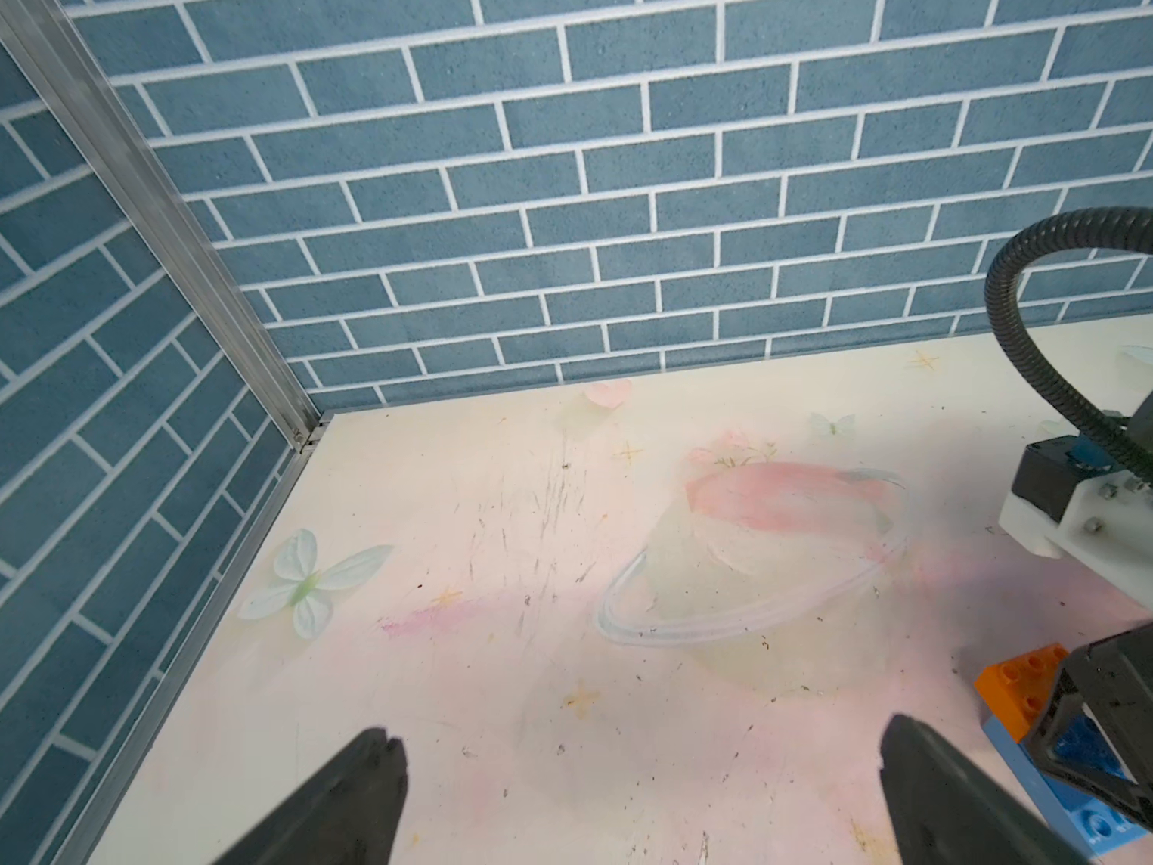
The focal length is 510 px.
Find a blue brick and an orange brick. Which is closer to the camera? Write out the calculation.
Blue brick: at (650, 41), depth ≈ 39.4 cm
Orange brick: at (1018, 680), depth ≈ 26.7 cm
Depths: 26.7 < 39.4
Answer: orange brick
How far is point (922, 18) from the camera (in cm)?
39.2
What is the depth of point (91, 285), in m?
0.394
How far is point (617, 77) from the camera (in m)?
0.408
